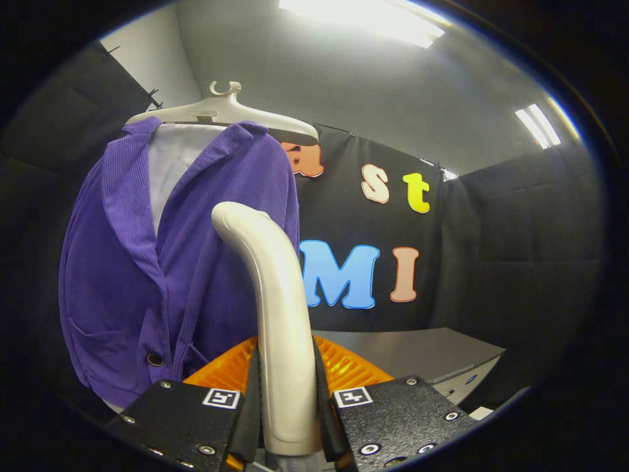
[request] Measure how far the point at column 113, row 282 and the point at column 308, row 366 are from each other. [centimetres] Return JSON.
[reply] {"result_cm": 24.9}
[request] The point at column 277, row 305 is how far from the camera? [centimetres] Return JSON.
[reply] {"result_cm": 11.1}
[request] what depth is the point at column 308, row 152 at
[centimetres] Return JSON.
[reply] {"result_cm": 90.6}
